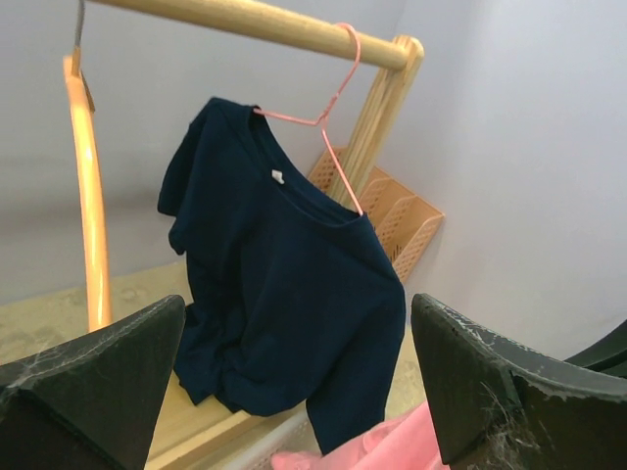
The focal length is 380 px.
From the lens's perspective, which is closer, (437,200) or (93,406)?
(93,406)

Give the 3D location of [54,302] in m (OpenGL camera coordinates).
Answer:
(-0.471, -0.114, -0.672)

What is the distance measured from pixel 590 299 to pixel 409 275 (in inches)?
15.12

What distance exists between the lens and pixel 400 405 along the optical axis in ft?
2.439

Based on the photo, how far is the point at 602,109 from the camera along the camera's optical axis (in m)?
0.638

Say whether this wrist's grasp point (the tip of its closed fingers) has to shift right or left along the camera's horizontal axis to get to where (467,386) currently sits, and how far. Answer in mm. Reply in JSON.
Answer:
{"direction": "right", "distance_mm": 45}

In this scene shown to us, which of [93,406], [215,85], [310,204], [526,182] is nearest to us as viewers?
[93,406]

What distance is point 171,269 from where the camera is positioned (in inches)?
32.77

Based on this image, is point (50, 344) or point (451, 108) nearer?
point (50, 344)

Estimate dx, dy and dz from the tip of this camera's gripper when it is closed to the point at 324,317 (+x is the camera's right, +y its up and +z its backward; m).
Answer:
(0.016, -0.076, -0.339)

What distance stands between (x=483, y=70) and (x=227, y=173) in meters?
0.561

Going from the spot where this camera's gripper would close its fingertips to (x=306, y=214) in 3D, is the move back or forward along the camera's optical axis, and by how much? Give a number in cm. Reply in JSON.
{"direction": "forward", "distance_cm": 32.1}

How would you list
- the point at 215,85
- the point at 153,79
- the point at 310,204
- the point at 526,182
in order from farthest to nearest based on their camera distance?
the point at 526,182 > the point at 215,85 > the point at 153,79 > the point at 310,204

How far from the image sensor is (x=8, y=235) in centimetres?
58.7

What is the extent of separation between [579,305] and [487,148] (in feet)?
1.153

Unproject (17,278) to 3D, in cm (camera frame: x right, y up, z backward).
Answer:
(-50.8, -6.8, -63.4)

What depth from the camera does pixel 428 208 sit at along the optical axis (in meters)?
0.882

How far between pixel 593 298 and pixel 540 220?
0.554ft

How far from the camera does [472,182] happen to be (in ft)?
2.675

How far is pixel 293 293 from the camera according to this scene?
51.8 centimetres

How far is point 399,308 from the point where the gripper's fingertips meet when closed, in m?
0.301

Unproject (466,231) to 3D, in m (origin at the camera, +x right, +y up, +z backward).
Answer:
(0.330, 0.015, -0.845)

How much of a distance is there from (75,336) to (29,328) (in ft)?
0.230

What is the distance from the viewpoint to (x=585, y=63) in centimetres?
64.3

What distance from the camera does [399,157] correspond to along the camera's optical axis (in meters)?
0.929

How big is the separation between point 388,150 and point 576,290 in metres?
0.505
